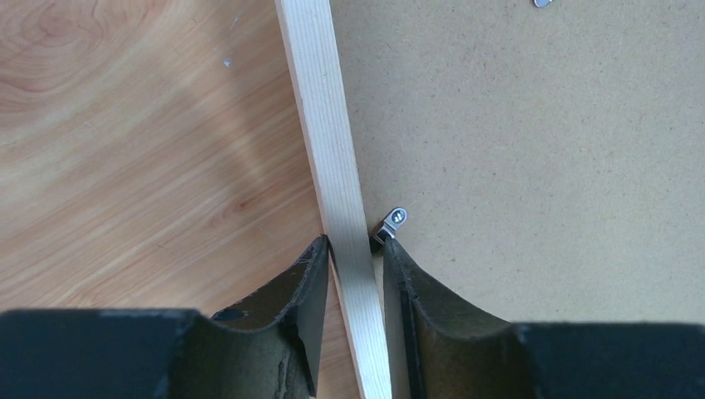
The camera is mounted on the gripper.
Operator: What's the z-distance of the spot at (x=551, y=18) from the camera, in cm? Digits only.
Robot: 16.6
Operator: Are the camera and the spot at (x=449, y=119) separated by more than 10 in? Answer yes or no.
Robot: No.
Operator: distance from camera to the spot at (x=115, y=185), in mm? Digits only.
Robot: 158
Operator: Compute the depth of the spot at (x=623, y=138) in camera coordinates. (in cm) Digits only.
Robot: 18.8
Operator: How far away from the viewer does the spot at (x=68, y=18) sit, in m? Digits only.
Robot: 0.140
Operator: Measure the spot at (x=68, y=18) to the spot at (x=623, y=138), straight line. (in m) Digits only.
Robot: 0.262
